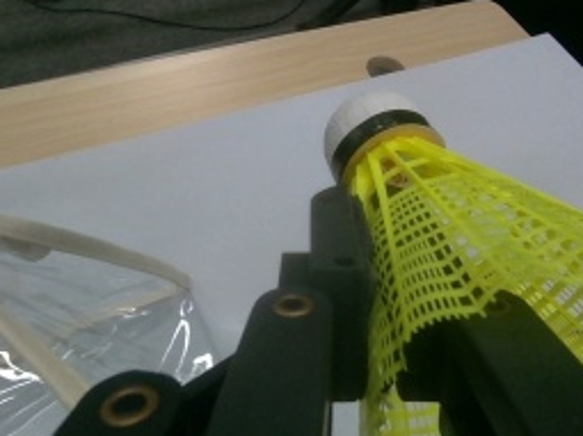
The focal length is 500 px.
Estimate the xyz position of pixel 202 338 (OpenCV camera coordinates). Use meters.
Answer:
(-0.061, 0.083, 0.349)

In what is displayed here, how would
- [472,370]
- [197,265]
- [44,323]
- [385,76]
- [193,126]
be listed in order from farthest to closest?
1. [385,76]
2. [193,126]
3. [197,265]
4. [44,323]
5. [472,370]

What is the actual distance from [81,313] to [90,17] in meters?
1.317

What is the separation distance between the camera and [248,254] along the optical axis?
0.389m

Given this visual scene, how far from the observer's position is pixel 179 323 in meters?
0.351

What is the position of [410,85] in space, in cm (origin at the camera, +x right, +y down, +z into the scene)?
(12.7, -14.2, 51.8)

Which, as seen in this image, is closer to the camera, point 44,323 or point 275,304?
point 275,304

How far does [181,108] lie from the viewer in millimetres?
471

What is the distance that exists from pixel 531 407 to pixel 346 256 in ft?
0.117

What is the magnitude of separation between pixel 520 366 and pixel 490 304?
0.046 feet

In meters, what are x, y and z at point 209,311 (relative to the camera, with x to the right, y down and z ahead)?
(-0.058, 0.067, 0.362)

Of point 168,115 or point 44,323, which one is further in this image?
point 168,115

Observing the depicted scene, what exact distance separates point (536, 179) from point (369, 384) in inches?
18.61

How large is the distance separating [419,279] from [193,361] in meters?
0.287

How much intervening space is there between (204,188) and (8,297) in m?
0.157

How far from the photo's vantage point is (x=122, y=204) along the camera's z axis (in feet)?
1.280

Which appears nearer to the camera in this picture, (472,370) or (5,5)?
(472,370)

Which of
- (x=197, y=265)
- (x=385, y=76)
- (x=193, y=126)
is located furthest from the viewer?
(x=385, y=76)

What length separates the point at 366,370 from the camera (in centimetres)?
8.2

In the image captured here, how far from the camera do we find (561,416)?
51 millimetres

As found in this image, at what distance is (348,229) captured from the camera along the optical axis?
0.294 feet

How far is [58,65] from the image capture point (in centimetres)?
130.6

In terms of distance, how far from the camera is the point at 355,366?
81mm
